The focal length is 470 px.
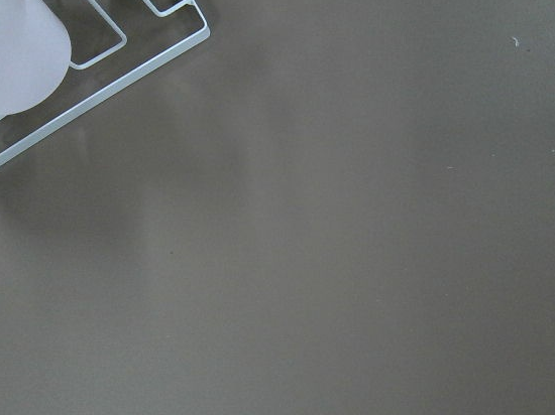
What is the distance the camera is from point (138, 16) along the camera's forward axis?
35.8 cm

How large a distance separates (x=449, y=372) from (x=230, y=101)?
0.832ft

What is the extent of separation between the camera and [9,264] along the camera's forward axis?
0.35 m

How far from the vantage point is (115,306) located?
0.35 m

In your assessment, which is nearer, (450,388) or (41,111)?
(450,388)

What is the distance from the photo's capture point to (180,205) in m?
0.35

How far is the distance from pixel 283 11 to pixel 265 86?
0.192 feet

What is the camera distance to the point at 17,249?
13.88 inches

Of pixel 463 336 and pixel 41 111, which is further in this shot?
pixel 41 111

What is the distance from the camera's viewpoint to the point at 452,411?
33.1 centimetres

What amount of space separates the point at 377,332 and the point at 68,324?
22.9 cm

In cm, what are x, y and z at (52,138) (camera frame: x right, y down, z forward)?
(-17.2, -5.3, 35.8)

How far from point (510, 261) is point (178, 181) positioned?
248 millimetres

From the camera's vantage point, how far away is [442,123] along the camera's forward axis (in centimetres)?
34.6

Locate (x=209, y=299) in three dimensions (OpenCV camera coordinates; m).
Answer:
(-0.050, 0.068, 0.344)

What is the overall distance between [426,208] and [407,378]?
0.404 feet

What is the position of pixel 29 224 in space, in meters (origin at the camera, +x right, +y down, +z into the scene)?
(-0.188, 0.013, 0.354)

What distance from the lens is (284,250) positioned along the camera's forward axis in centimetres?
34.4

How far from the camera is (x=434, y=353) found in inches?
13.17

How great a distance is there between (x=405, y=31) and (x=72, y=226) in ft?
0.95
